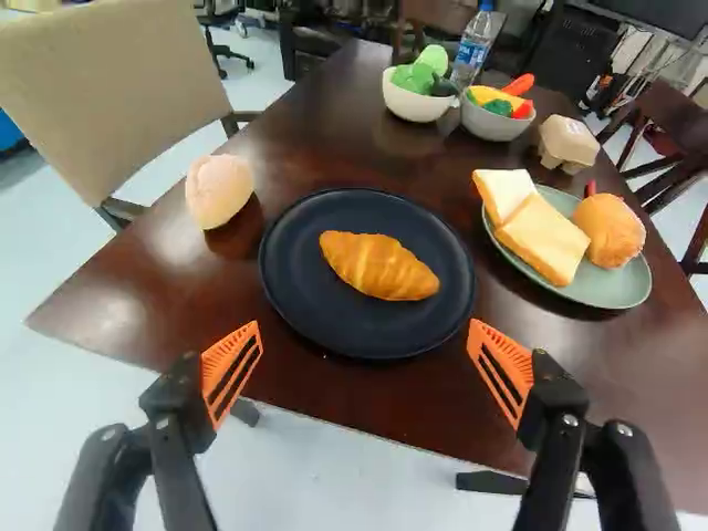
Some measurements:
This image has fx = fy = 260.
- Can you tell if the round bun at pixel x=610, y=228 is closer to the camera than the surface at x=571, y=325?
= No
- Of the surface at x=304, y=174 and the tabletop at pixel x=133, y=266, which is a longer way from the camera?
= surface at x=304, y=174
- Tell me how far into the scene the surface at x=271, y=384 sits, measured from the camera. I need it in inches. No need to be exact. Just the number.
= 9
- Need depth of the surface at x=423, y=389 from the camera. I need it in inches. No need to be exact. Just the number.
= 10
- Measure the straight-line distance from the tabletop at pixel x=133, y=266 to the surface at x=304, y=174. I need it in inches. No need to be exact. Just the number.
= 10
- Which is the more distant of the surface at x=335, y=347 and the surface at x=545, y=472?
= surface at x=335, y=347
